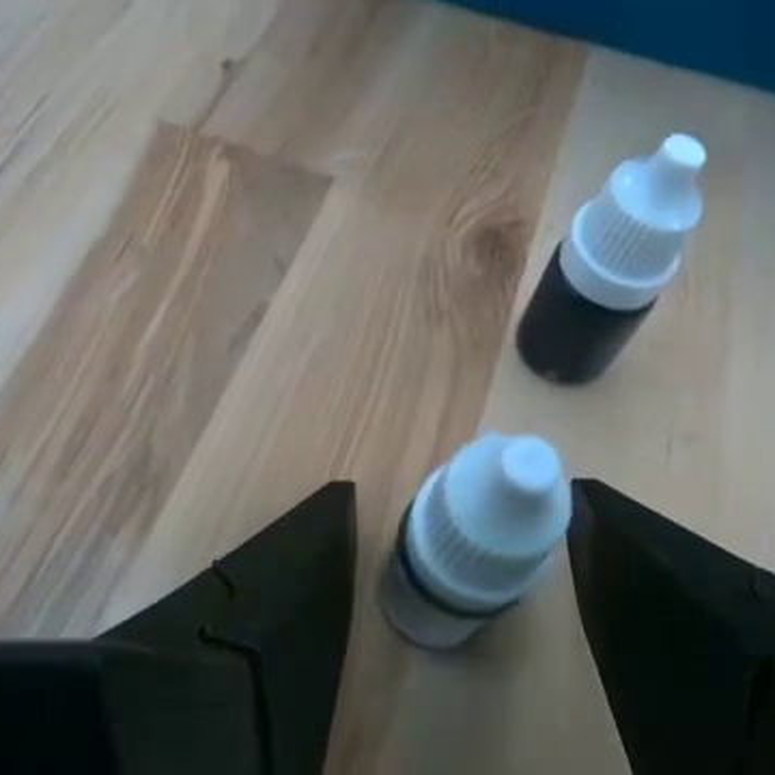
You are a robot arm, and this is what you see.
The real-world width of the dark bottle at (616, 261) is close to 17 millimetres.
